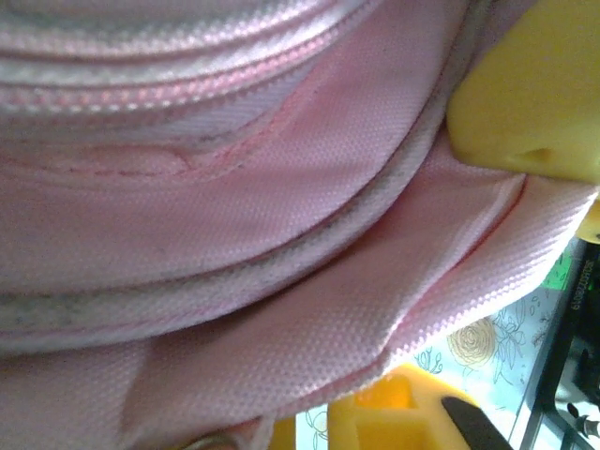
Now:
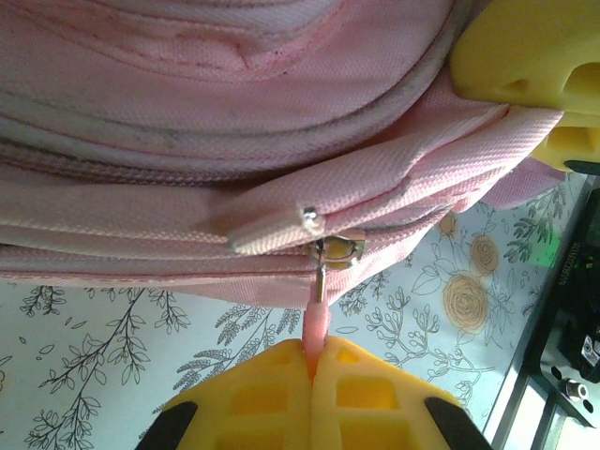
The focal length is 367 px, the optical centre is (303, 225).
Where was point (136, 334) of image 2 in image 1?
hidden
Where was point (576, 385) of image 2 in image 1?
[594, 424]
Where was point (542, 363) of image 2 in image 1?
[557, 400]
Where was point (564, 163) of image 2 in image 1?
[597, 235]
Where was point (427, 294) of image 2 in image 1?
hidden
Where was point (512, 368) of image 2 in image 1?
[524, 406]
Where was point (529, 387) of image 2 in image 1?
[543, 425]
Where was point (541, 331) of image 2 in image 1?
[554, 362]
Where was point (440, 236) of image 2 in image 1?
hidden
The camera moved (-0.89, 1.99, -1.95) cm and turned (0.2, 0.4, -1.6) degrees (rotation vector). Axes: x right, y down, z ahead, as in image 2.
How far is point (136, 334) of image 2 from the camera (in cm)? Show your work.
In image 1: hidden, so can't triangulate
Estimated depth ≈ 16.3 cm
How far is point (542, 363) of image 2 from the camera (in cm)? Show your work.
In image 1: (557, 400)
Lens distortion: small
Without the rotation = (557, 400) rotated by (-0.2, -0.4, 1.6) degrees = (549, 408)
Parallax in y = 408 - 363 = 45 px
Pixels from centre = 408 - 225 = 183 px
Depth = (focal length × move down - pixels from centre × move ahead) / parallax = (367 × 1.99 - 183 × (-1.95)) / 45 = (730.33 - (-356.85)) / 45 = 1087.18 / 45 = 24.2 cm
